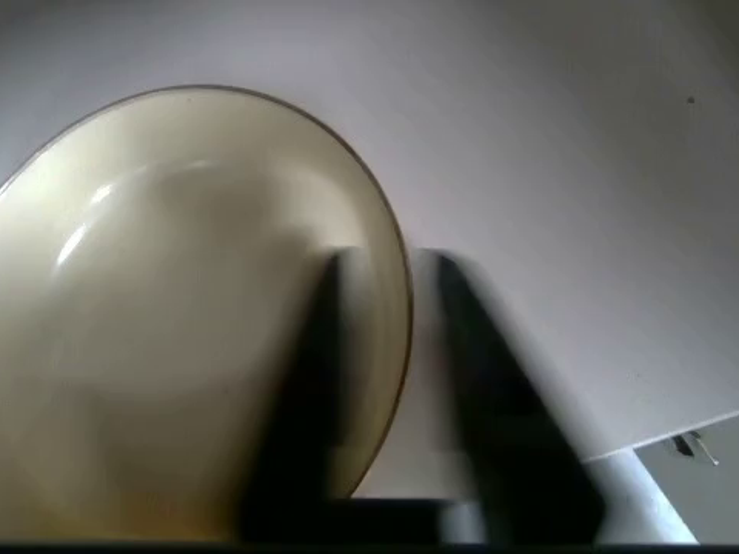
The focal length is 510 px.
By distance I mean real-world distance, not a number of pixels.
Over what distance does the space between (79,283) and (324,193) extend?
86 millimetres

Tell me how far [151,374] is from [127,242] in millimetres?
44

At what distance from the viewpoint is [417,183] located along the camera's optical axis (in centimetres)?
15.8

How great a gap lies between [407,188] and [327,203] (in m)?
0.026

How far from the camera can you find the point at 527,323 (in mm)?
153

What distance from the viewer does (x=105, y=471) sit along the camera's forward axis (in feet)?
0.494

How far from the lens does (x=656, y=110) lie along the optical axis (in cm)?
15.5

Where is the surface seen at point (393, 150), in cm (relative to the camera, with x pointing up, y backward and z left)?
(4.0, -15.9, -0.7)

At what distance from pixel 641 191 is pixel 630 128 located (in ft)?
0.064

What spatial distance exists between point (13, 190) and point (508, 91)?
158mm

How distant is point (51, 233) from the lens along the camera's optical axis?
0.161m

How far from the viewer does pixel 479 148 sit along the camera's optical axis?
0.158 m

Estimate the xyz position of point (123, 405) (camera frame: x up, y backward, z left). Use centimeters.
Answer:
(-4.1, -15.7, 7.8)

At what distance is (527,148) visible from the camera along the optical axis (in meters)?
0.157

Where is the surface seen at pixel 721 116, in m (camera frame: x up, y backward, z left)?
(0.048, -0.152, -0.105)

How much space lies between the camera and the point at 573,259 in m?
0.155

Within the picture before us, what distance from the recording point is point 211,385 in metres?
0.155

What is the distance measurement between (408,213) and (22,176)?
12.1 cm
